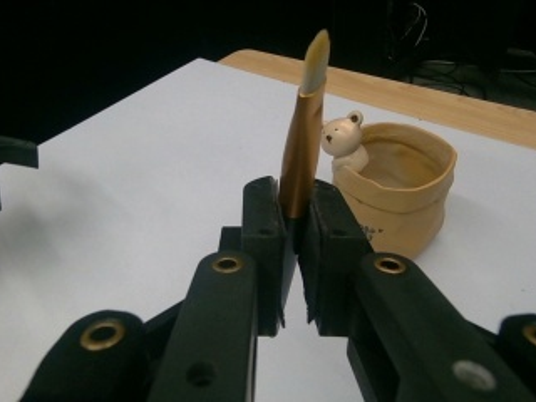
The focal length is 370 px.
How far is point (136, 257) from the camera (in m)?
0.321
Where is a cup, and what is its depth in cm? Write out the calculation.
Position in the image: (401, 195)
Endpoints: (331, 172), (444, 199)
Size in pixels = sqrt((444 - 331)^2 + (199 - 172)^2) = 116 px
Real size: about 7.2 cm
Depth = focal length * real size / size in pixels = 370 * 7.2 / 116 = 23.0 cm
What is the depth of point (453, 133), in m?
0.363
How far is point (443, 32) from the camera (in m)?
1.723
